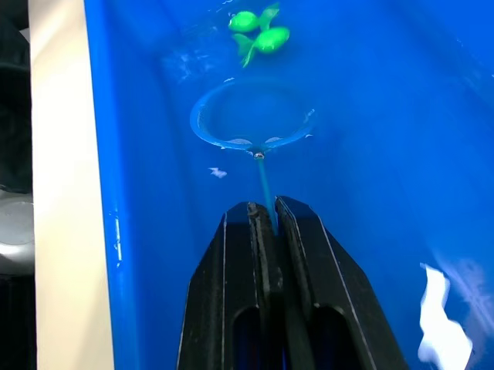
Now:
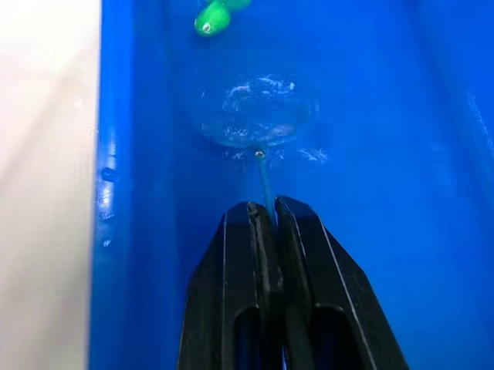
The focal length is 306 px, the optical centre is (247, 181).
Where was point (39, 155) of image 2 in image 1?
hidden
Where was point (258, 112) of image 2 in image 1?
[247, 127]
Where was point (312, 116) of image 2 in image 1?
[298, 113]
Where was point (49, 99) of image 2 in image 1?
hidden
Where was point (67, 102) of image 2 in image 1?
hidden
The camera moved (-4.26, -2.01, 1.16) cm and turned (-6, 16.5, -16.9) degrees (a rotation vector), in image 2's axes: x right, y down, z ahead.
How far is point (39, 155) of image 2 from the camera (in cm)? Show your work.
Match in image 1: hidden, so can't triangulate
Estimated depth ≈ 18.7 cm
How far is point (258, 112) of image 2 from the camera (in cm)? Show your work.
Match in image 1: (247, 127)
Lens distortion: small
Corrected for the turn = (247, 127) rotated by (6, -16.5, 16.9) degrees = (179, 80)
Shift in x = 179 − 258 = -79 px
Pixels from centre = 179 − 247 = -68 px
Depth = (focal length × move right − pixels from centre × move ahead) / shift = (306 × (-4.26) − (-68) × 1.16) / (-79) = (-1303.56 − (-78.88)) / (-79) = -1224.68 / (-79) = 15.5 cm
